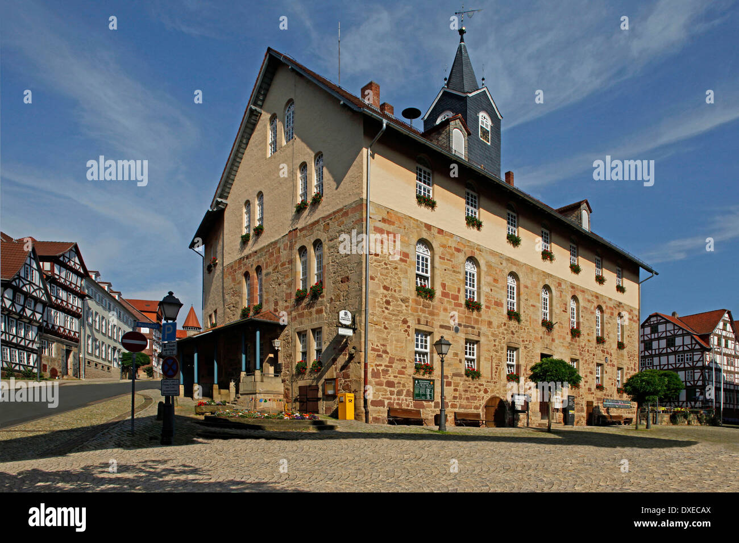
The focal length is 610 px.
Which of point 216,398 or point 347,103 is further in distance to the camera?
point 216,398

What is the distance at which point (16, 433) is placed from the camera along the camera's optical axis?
1479 centimetres

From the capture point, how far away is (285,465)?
32.5 ft

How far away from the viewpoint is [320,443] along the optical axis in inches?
518

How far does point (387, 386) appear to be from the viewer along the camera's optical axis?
2005 cm

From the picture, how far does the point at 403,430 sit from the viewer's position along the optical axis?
686 inches

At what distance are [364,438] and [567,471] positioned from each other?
5.50 m

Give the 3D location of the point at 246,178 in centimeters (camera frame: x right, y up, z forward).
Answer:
(-583, 443, 2909)

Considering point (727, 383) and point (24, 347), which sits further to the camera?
point (727, 383)

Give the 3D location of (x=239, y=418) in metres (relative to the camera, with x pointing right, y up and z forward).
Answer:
(-3.43, -3.88, 16.08)

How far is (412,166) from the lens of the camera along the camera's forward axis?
22.4 m

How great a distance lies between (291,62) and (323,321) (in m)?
11.1

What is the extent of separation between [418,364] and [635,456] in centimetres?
922

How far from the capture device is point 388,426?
707 inches

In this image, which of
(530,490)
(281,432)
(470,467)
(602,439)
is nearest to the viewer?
(530,490)

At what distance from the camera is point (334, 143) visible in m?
22.3

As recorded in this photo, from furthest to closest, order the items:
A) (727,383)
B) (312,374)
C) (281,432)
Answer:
(727,383)
(312,374)
(281,432)

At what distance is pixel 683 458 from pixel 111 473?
1144 centimetres

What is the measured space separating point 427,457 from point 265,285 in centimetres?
1571

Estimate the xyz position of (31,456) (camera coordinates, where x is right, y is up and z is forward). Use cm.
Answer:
(-641, -351, 1159)

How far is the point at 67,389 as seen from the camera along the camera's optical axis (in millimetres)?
32969

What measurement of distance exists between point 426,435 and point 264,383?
790 centimetres
